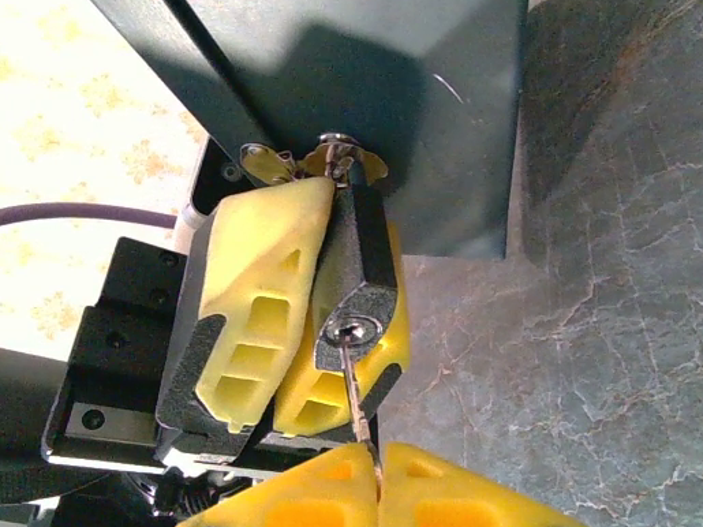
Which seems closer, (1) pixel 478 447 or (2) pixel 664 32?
(2) pixel 664 32

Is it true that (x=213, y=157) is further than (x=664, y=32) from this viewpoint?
Yes

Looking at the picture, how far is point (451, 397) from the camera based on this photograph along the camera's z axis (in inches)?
9.32

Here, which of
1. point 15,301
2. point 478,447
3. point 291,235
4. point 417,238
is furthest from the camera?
point 15,301

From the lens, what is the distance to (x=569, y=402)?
6.37 inches

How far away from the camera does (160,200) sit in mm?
712

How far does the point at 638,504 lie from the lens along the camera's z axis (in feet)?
0.43

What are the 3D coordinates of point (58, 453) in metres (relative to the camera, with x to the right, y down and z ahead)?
(-0.081, 0.053, 0.150)

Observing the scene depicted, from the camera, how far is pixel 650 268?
5.54 inches

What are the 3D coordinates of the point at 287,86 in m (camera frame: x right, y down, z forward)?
(-0.014, -0.038, 0.115)

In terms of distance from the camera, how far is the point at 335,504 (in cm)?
7.1

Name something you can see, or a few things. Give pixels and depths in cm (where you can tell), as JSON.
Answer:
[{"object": "round keyhole", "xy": [352, 333], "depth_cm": 11.1}, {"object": "thin key", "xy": [356, 408]}, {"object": "small dark padlock", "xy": [366, 254], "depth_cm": 10.6}]

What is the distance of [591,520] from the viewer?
0.14m

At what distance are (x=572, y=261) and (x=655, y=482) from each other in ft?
0.24

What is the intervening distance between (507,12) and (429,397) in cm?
20.1

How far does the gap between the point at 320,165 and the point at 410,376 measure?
17.6cm

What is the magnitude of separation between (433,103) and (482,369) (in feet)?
0.44

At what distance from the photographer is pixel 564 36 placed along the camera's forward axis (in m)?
0.20
